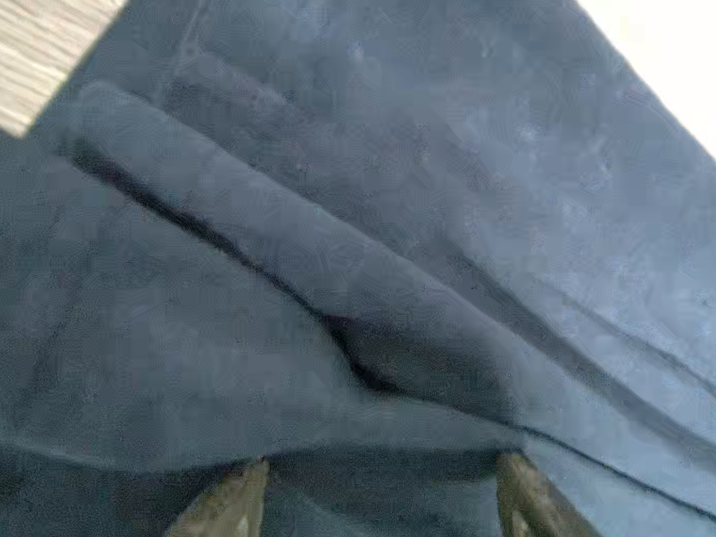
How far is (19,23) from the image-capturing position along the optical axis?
3.23 inches

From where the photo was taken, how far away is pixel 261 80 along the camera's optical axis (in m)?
0.093

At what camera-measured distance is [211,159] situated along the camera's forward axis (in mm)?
89

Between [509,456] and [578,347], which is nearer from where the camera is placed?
[509,456]

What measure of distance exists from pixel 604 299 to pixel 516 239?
0.040m

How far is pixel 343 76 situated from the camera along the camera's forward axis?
9.6 centimetres

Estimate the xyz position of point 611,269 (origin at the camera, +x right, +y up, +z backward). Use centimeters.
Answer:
(8.8, 0.0, -11.7)

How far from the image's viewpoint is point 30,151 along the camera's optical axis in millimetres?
82

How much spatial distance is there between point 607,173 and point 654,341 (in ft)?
0.194

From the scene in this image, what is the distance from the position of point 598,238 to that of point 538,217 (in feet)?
0.082

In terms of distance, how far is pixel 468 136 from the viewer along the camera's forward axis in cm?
10.5

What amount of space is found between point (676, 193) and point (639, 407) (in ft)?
0.244

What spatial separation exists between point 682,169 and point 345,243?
0.429 feet

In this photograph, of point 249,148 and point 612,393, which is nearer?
point 249,148

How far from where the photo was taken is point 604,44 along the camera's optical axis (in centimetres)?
11.6

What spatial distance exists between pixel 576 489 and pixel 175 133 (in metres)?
0.159

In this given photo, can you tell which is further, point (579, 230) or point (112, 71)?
point (579, 230)

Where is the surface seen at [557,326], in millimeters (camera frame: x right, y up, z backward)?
(67, -18, -113)

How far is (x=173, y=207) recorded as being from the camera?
3.45 inches

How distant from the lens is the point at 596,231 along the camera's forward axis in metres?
0.116

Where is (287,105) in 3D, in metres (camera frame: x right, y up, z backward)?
(-0.018, 0.041, -0.095)
